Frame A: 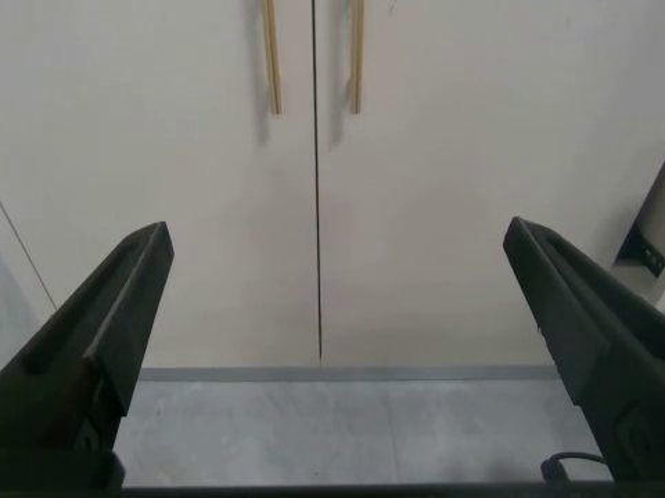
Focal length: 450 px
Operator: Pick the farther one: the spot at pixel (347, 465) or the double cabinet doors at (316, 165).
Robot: spot at pixel (347, 465)
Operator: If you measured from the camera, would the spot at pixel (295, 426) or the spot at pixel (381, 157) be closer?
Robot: spot at pixel (381, 157)
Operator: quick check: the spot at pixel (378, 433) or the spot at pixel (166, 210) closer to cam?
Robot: spot at pixel (166, 210)
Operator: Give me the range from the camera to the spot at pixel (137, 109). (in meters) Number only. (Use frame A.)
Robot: 0.469
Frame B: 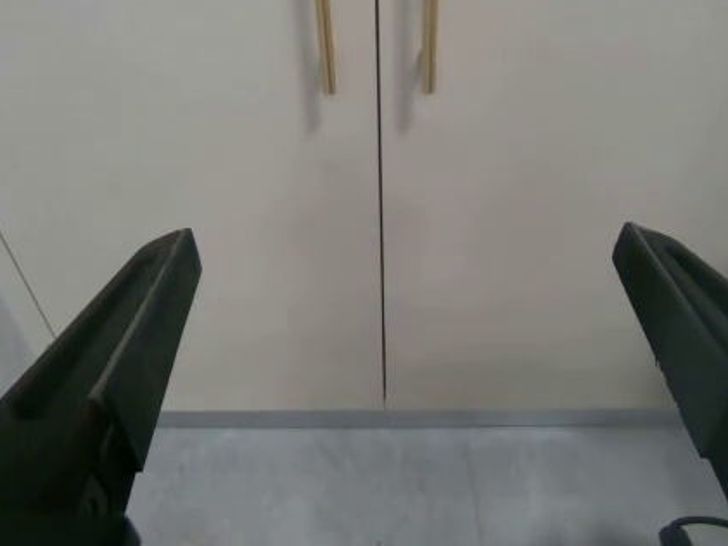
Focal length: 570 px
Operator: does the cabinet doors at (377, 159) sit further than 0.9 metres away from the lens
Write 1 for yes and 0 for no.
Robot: 0
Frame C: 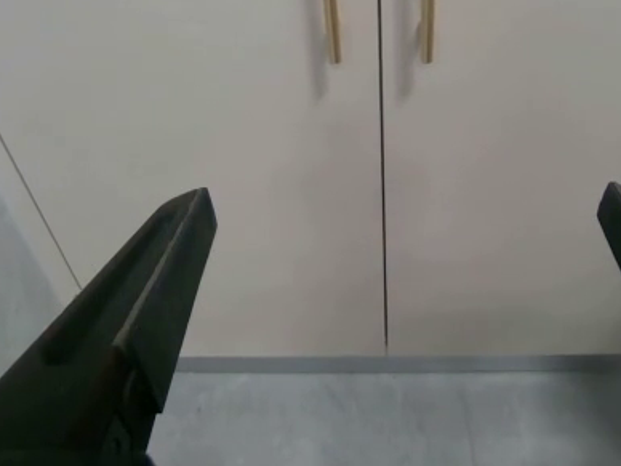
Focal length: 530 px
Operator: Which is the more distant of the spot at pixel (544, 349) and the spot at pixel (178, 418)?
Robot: spot at pixel (178, 418)
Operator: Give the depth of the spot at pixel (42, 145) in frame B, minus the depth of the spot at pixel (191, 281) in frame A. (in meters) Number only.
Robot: -0.105
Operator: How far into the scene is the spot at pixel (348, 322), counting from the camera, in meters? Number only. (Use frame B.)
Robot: 0.650
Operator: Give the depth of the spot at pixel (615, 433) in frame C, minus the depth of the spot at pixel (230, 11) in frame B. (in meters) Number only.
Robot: 0.275
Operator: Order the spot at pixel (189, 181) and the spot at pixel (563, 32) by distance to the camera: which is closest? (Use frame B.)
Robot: spot at pixel (563, 32)
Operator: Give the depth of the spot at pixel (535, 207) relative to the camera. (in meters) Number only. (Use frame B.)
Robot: 0.546
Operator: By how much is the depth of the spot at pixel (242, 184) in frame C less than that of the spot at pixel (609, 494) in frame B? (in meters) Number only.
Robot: 0.177
